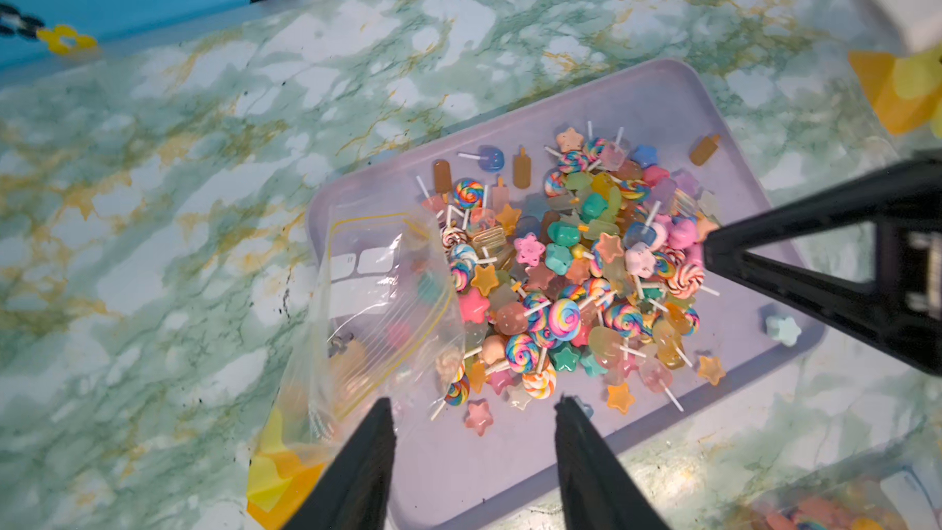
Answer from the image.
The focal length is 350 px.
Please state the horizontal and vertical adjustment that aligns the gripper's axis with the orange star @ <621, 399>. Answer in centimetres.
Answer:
right: 12.1; down: 15.3
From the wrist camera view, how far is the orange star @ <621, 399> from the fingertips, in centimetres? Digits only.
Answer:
23.1
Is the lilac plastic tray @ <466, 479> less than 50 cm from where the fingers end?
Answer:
Yes
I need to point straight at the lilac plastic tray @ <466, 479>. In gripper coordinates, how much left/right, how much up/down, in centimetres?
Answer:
left: 0.1; down: 19.3
